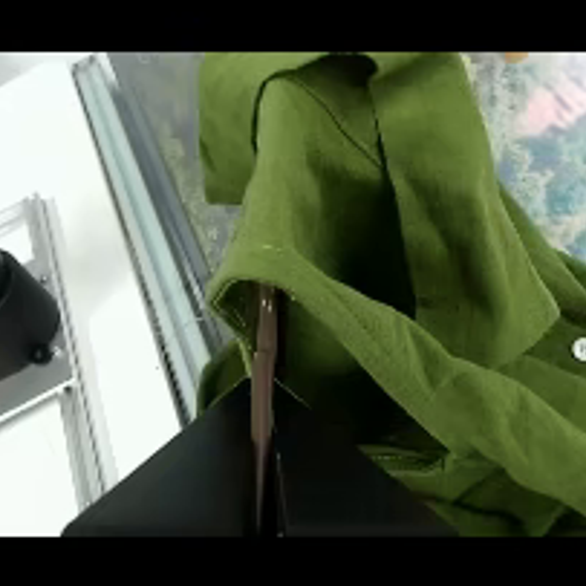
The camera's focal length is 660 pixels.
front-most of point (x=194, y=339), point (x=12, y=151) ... Point (x=194, y=339)
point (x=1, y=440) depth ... 60.7 cm
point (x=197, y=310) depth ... 63.1 cm
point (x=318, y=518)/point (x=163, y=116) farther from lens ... Point (x=163, y=116)
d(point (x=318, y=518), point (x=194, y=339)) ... 52.4 cm
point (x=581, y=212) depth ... 55.8 cm
